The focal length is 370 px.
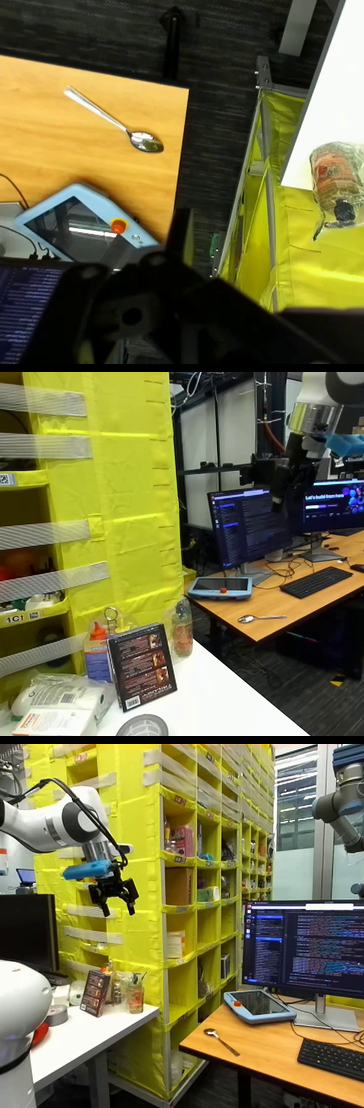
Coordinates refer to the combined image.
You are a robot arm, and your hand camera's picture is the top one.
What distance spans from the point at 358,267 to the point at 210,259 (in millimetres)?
1452

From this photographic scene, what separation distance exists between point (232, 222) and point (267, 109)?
558 mm

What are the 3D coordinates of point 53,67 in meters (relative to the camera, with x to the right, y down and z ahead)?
(-0.209, -0.189, 0.645)

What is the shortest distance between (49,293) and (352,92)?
2.055 ft

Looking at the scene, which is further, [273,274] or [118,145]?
[118,145]

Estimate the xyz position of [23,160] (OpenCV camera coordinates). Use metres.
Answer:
(-0.308, -0.042, 0.772)

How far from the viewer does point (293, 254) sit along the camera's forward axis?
1.954 ft

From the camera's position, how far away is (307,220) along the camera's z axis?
658 mm

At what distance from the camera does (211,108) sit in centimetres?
147.8

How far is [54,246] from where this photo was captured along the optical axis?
34.14 inches

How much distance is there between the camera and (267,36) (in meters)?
1.269

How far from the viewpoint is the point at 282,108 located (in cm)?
101.0

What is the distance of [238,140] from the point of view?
1.558 meters

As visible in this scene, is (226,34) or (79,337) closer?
(79,337)

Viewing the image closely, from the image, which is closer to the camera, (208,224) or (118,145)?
(118,145)

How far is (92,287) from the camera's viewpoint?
103 mm

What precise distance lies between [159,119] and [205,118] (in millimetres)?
861
